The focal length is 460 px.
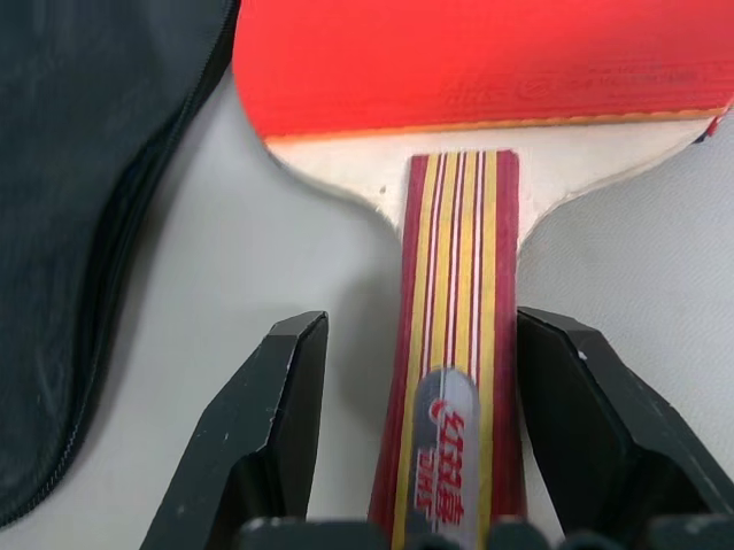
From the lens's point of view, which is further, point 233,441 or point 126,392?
point 126,392

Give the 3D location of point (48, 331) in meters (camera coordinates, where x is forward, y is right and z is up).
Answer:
(0.128, -0.092, -0.016)

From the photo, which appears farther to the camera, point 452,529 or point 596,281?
point 596,281

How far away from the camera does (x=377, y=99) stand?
12.4 centimetres

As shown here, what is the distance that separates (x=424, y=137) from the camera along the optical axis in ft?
0.39

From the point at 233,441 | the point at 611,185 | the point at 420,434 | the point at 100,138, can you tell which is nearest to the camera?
the point at 233,441

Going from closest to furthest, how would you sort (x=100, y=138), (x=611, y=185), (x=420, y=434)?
(x=420, y=434) < (x=611, y=185) < (x=100, y=138)

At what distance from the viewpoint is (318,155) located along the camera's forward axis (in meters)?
0.12

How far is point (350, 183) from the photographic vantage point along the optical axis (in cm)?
11.8

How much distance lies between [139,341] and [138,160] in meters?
0.06

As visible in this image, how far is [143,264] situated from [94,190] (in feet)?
0.10

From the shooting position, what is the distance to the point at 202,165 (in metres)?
0.14

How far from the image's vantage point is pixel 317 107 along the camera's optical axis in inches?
5.05

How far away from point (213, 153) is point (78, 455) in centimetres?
9.5

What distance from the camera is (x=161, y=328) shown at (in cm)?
12.7

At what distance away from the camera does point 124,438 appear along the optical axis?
0.392 feet

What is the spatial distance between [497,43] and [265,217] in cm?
7.9

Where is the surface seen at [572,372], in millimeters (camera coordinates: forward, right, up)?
(73, 33, -16)

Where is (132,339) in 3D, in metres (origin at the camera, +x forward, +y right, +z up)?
(0.127, -0.067, -0.018)

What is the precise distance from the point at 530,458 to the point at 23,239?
0.509ft

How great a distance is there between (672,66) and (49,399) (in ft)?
0.60

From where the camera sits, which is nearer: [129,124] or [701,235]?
[701,235]

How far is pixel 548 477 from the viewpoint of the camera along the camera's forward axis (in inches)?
3.23
